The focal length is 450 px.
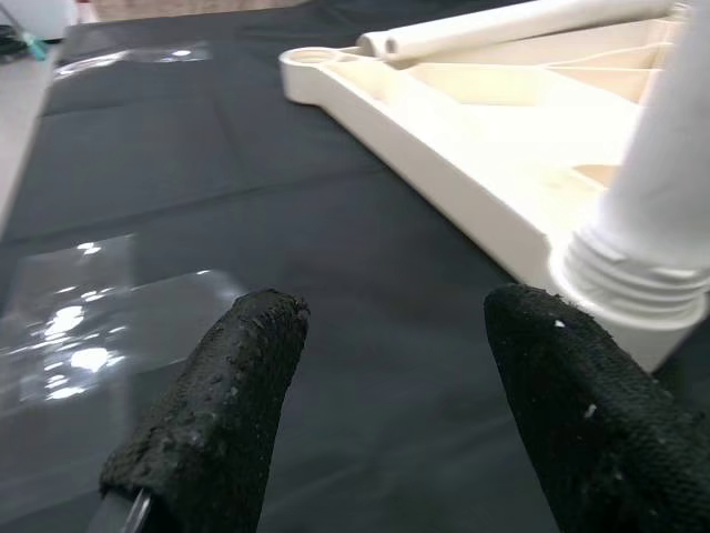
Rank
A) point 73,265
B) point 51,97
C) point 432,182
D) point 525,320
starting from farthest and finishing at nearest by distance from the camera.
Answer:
point 51,97 → point 432,182 → point 73,265 → point 525,320

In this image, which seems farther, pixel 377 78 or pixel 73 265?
pixel 377 78

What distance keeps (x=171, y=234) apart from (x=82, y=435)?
0.140 meters

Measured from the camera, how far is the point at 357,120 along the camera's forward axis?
376 mm

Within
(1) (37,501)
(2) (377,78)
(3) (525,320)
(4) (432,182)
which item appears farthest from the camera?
(2) (377,78)

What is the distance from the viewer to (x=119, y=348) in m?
0.219

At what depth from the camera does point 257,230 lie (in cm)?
29.4

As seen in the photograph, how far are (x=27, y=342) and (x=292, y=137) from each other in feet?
0.857

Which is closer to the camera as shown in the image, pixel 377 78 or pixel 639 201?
pixel 639 201

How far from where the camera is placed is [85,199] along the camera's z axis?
0.321m

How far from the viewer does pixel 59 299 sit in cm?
24.3

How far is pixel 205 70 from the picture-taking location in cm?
54.9

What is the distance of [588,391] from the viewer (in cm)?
6.4

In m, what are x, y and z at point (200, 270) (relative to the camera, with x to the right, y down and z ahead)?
(-0.095, 0.001, 0.263)

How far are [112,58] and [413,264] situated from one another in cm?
54.6

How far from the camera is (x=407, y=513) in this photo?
0.531ft

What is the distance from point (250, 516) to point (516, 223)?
214mm

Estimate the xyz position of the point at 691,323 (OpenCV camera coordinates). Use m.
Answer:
(0.132, 0.022, 0.181)

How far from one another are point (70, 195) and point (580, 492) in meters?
0.365

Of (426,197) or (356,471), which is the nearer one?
(356,471)

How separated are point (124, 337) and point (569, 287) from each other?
0.704 feet

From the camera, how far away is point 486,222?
269mm

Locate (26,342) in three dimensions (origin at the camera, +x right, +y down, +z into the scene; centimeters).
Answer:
(-16.5, 3.6, 22.0)
